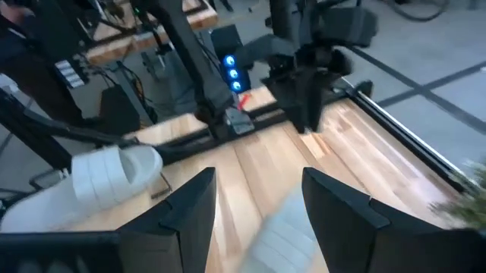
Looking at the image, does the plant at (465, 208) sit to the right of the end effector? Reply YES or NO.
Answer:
YES
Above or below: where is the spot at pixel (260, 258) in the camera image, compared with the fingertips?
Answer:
below
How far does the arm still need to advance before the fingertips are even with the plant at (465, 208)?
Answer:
approximately 16.1 centimetres
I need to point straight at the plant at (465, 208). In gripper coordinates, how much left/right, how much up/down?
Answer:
right 27.3 centimetres; down 14.1 centimetres
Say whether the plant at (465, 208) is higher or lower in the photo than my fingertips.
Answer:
lower
